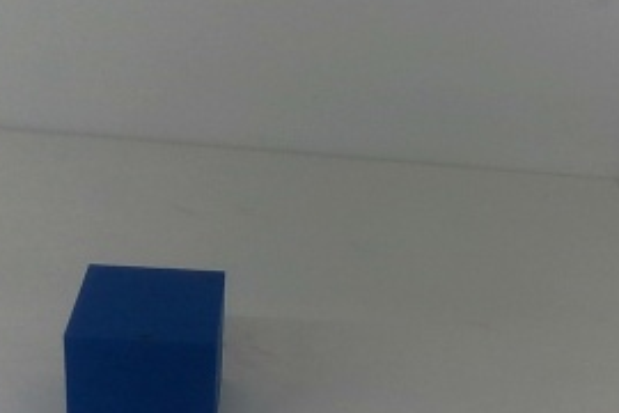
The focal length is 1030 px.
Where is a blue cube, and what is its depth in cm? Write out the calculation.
Position in the image: (143, 333)
Opposite edges: (66, 358), (219, 365)
Size in the image = sqrt((219 - 66)^2 + (365 - 358)^2) = 153 px
True size ≈ 5.3 cm
Distance from the camera = focal length * true size / size in the image = 1030 * 5.3 / 153 = 35.7 cm
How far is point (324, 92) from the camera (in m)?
0.64
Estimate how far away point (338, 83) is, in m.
0.63
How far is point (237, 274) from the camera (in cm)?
51.2
